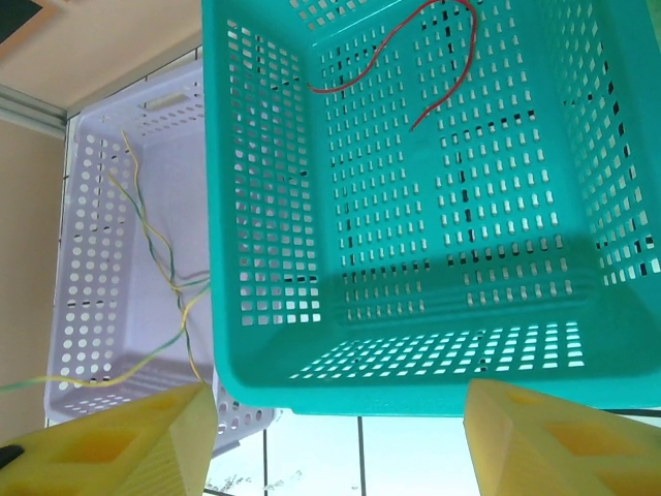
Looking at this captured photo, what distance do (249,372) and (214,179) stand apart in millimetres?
138

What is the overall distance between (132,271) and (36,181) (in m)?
0.327

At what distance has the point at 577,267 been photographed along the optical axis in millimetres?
256

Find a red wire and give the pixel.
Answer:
(362, 75)

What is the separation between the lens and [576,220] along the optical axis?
258 mm

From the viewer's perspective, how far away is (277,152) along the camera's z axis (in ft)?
1.126

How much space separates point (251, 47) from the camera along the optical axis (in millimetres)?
343

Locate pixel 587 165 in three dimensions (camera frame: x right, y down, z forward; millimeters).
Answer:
(150, -50, 236)

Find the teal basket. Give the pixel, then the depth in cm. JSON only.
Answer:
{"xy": [270, 207], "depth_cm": 32.3}

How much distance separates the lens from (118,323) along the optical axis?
48.6 centimetres

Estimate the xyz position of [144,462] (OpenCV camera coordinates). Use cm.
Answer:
(-2.9, 3.2, 6.2)

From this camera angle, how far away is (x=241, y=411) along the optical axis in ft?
1.074

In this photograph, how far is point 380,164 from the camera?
0.343 m

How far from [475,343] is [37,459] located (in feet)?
0.756

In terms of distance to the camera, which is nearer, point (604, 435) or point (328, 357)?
point (604, 435)

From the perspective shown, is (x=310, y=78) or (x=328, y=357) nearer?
(x=328, y=357)

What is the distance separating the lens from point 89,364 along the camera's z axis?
17.93 inches

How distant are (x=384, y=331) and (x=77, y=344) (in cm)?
34.9

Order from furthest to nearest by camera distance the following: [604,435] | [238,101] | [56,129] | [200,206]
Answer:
[56,129] → [200,206] → [238,101] → [604,435]
